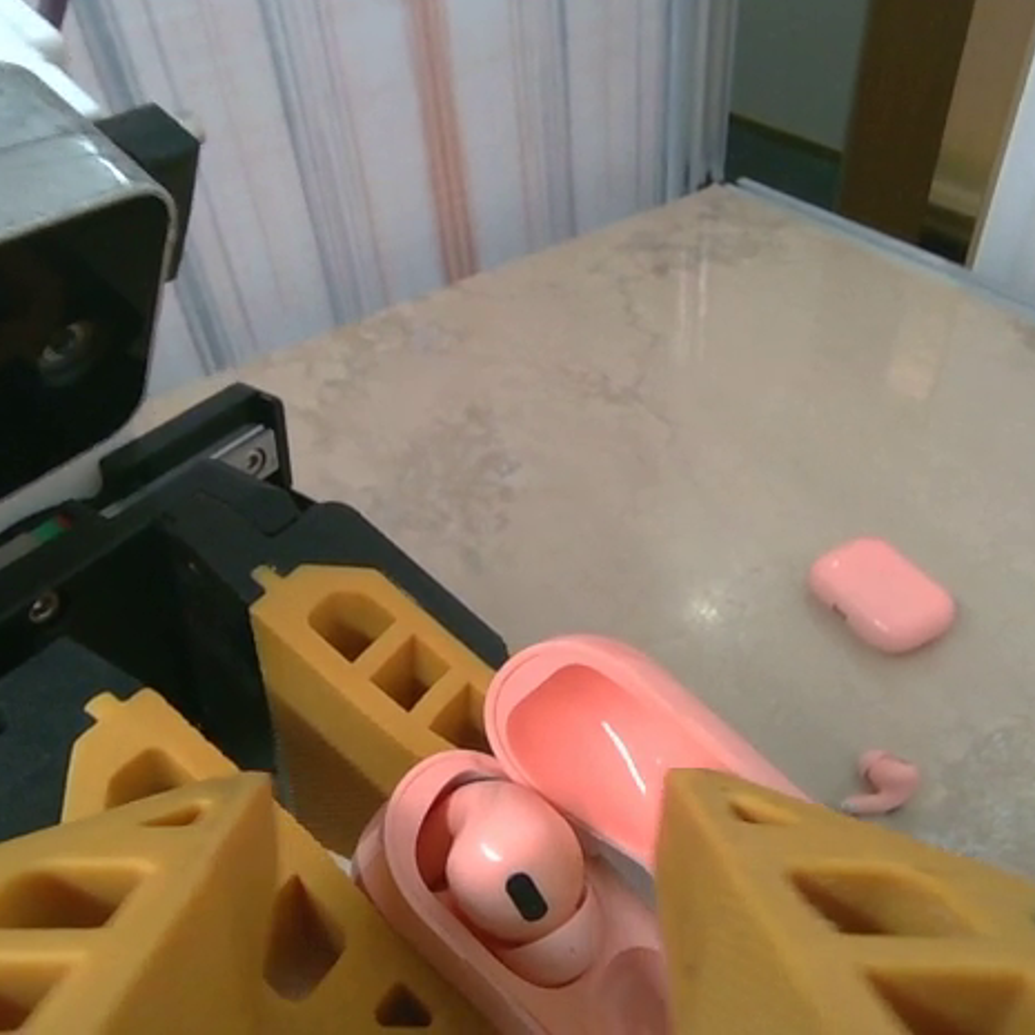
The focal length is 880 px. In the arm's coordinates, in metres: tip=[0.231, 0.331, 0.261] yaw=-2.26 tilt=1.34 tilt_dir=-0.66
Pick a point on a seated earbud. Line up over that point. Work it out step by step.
Seated earbud: at (513, 869)
Where the gripper would land: (472, 828)
Offset right in the picture ≈ 0.005 m
Offset up in the picture ≈ -0.004 m
Picture right, in the arm's axes = (cos(yaw), sin(yaw)) = (cos(-2.26), sin(-2.26)) = (-0.636, -0.772)
Picture up, in the arm's axes = (-sin(yaw), cos(yaw)) = (0.772, -0.636)
Move = offset right * picture right + offset up * picture up = 0.005 * (-0.636, -0.772) + (-0.004) * (0.772, -0.636) = (-0.006, -0.001) m
Target = tip + move = (0.231, 0.331) + (-0.006, -0.001) = (0.225, 0.330) m
Distance to move = sqrt((-0.006)^2 + (-0.001)^2) = 0.006 m
Already lined up (within 0.02 m)? 0.006 < 0.02, so yes
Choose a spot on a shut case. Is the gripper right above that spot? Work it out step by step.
Shut case: at (884, 593)
Where the gripper would land: (472, 828)
Offset right in the picture ≈ 0.162 m
Offset up in the picture ≈ 0.226 m
Picture right, in the arm's axes = (cos(yaw), sin(yaw)) = (cos(-2.26), sin(-2.26)) = (-0.636, -0.772)
Picture up, in the arm's axes = (-sin(yaw), cos(yaw)) = (0.772, -0.636)
Move = offset right * picture right + offset up * picture up = 0.162 * (-0.636, -0.772) + 0.226 * (0.772, -0.636) = (0.071, -0.269) m
Target = tip + move = (0.231, 0.331) + (0.071, -0.269) = (0.302, 0.062) m
Distance to move = sqrt(0.071^2 + (-0.269)^2) = 0.278 m
Lined up (within 0.02 m)? 0.278 >= 0.02, so no
